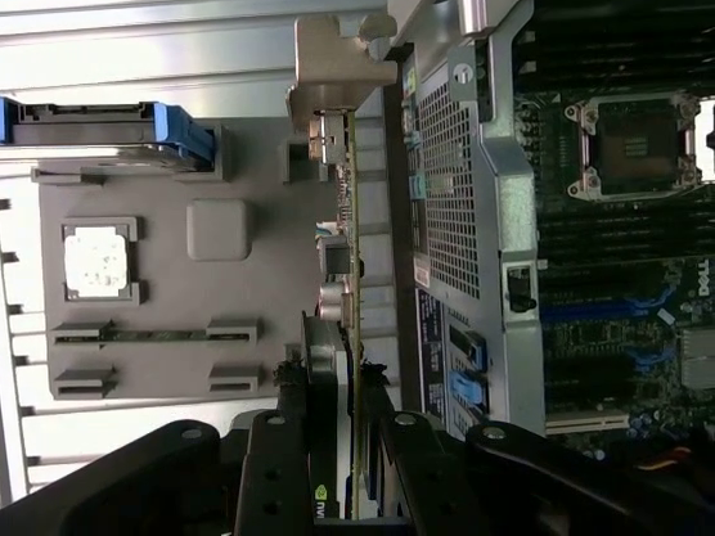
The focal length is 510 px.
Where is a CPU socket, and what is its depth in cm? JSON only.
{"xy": [635, 136], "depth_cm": 35.9}
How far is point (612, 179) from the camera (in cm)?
36.1
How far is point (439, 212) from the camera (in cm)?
30.0
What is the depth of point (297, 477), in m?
0.084
